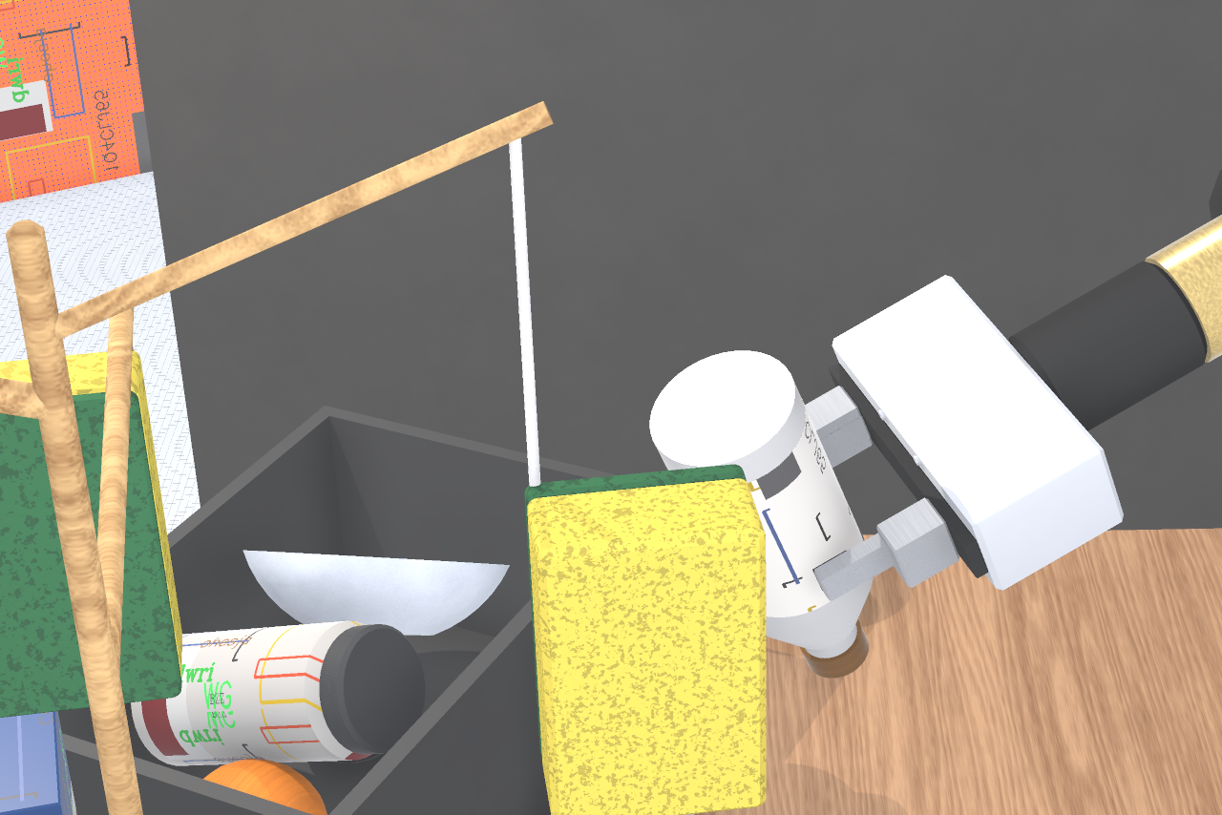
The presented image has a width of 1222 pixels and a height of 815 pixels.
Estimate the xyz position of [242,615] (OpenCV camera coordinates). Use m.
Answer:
(-0.192, 0.108, 1.220)

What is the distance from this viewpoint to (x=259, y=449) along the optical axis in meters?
1.65

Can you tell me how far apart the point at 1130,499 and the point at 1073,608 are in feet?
1.27

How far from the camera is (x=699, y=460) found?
37.65 inches

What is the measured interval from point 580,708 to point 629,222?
0.99 m

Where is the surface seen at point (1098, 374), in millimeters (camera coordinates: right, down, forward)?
(210, -14, 1011)

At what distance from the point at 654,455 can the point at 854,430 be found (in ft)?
1.95

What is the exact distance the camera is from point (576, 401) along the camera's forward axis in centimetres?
162.4

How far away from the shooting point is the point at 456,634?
128.1 centimetres

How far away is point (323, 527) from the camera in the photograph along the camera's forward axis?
4.186 ft

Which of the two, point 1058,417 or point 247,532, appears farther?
point 247,532

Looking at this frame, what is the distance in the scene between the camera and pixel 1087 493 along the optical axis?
981 millimetres

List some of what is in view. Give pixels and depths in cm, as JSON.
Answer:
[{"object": "bottle", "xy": [786, 490], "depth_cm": 97.0}, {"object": "jar", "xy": [286, 696], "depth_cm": 105.7}]

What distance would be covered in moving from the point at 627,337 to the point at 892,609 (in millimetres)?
373

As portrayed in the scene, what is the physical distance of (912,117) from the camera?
1516 mm

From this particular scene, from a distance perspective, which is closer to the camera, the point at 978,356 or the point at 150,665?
the point at 150,665

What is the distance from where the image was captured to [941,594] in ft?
4.28

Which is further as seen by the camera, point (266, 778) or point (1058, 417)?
point (266, 778)
